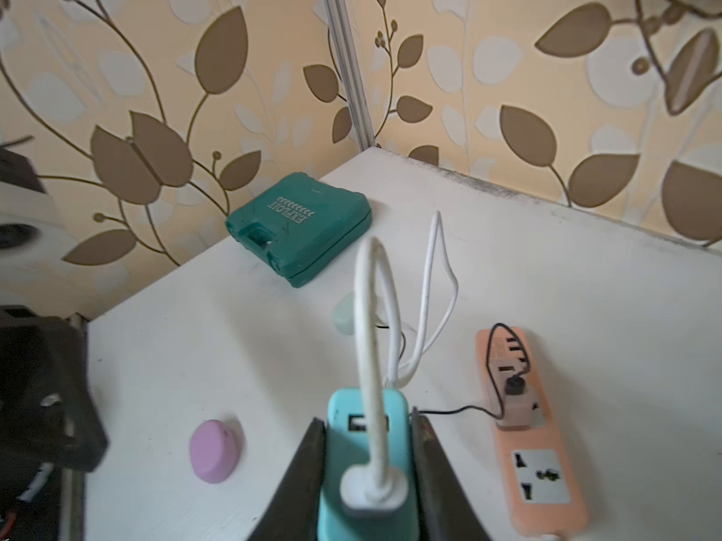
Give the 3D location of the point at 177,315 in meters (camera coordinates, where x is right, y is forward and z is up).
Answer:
(-0.315, 0.523, -0.072)

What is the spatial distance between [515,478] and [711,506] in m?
0.14

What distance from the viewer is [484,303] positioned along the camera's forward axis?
387 mm

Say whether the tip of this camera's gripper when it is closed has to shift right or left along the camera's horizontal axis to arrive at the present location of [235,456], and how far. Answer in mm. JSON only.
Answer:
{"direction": "left", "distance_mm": 138}

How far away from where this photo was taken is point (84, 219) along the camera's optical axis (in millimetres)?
542

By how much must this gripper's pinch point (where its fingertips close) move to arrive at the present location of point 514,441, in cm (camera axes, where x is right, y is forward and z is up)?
(12.6, 15.6, -8.3)

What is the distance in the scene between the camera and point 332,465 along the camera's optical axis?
0.08 m

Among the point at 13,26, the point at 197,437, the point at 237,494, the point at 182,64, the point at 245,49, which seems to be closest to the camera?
the point at 237,494

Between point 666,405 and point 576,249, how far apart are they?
19.9 cm

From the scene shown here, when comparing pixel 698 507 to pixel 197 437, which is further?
pixel 197 437

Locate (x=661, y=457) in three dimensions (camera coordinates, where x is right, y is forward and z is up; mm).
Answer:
(245, 247, -142)

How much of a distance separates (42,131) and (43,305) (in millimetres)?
286

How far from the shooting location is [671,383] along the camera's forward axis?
28.0cm

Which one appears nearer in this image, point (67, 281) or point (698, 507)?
point (698, 507)

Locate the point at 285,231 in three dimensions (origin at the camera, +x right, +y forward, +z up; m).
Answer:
(-0.128, 0.518, 0.063)

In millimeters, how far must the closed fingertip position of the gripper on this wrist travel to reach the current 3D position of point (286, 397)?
303

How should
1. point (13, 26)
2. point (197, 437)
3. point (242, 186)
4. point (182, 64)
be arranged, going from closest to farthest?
point (197, 437) → point (13, 26) → point (182, 64) → point (242, 186)

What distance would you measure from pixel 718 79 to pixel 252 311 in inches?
23.94

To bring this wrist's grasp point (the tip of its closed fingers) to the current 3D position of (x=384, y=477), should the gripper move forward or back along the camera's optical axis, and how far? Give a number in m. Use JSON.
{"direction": "back", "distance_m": 0.025}

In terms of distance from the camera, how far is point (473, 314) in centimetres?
38.0

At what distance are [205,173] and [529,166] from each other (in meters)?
0.61

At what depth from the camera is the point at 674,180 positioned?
1.187ft

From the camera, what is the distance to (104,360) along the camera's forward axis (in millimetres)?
491

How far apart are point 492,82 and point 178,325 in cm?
60.8

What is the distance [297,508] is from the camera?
2.55 inches

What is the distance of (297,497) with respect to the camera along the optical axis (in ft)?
0.22

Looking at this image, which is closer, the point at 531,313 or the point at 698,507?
the point at 698,507
